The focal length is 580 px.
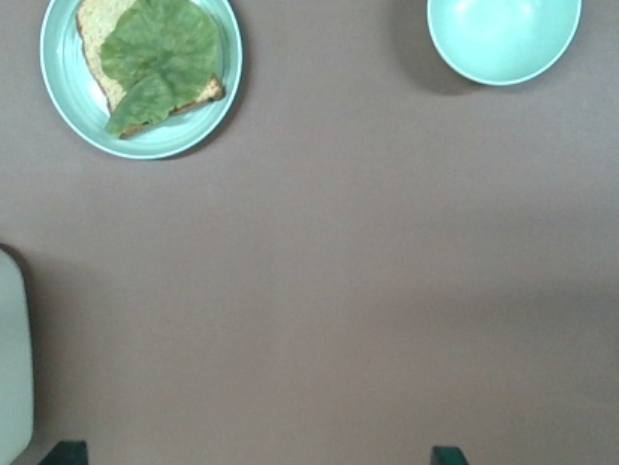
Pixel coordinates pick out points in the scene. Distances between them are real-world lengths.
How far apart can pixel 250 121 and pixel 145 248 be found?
0.17 meters

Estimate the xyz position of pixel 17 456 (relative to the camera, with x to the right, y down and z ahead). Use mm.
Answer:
(-320, 245, 612)

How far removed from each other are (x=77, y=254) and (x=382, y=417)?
0.38 metres

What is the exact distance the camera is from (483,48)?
569 millimetres

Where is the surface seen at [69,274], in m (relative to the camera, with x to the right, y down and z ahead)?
(-0.261, 0.046, 0.621)

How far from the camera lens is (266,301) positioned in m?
0.62

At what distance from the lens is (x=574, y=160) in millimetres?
594

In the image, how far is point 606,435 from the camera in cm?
63.1

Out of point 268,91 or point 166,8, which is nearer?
point 166,8

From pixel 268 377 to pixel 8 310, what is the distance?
0.28m

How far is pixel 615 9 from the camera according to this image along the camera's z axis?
0.57 meters

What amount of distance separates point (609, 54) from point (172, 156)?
0.45 m

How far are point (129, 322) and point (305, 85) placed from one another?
315 millimetres

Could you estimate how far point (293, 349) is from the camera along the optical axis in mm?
626

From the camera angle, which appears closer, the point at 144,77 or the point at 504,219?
the point at 144,77

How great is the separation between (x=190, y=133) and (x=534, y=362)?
1.430 feet

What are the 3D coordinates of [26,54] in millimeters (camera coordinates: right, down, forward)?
(-289, -182, 590)

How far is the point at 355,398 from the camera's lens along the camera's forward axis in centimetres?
63.2

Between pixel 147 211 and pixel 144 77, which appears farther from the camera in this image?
pixel 147 211

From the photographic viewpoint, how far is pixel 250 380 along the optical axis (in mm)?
633

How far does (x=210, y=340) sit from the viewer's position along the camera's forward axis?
0.63 meters
